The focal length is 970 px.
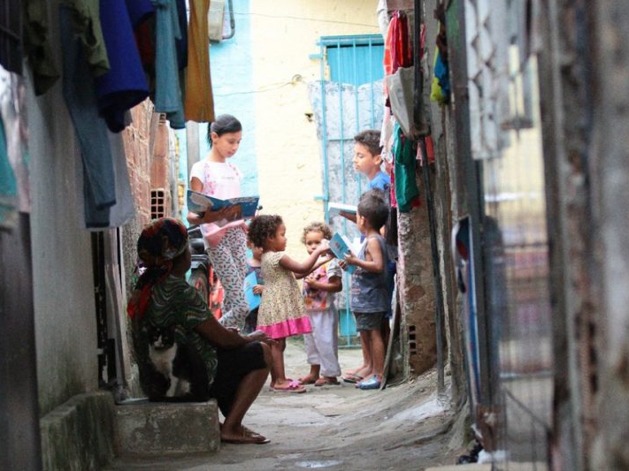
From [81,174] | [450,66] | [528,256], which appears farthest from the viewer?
[81,174]

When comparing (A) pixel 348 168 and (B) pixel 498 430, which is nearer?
(B) pixel 498 430

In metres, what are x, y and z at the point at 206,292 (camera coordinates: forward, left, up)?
(8.79, 0.98, -0.51)

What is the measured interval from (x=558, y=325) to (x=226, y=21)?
1143 cm

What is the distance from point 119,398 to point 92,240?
918 millimetres

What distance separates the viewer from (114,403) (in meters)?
5.34

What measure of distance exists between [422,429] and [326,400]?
2221mm

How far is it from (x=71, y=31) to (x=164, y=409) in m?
2.07

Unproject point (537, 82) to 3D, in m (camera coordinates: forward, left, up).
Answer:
(1.90, -0.44, 0.30)

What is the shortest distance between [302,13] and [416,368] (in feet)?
22.5

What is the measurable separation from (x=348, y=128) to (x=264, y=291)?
4.52 m

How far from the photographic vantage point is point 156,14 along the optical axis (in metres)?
4.82

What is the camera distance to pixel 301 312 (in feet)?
26.3

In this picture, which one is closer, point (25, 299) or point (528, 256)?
point (528, 256)

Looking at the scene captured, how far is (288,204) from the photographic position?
40.8 ft

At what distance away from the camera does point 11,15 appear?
3.43 metres

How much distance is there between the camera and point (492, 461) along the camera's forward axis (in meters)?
3.29

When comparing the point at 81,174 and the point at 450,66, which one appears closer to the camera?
the point at 450,66

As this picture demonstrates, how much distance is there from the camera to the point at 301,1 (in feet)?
41.6

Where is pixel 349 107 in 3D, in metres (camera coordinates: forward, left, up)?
(12.15, -0.44, 1.61)

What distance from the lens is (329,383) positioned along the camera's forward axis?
8.25 m

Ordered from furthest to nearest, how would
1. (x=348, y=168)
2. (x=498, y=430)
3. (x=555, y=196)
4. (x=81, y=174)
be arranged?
(x=348, y=168), (x=81, y=174), (x=498, y=430), (x=555, y=196)

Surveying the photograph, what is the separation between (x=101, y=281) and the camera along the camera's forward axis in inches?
223
